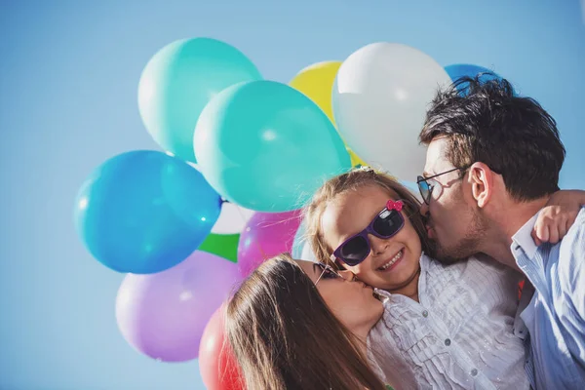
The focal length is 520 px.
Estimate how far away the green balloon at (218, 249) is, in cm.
373.4
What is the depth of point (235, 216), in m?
3.604
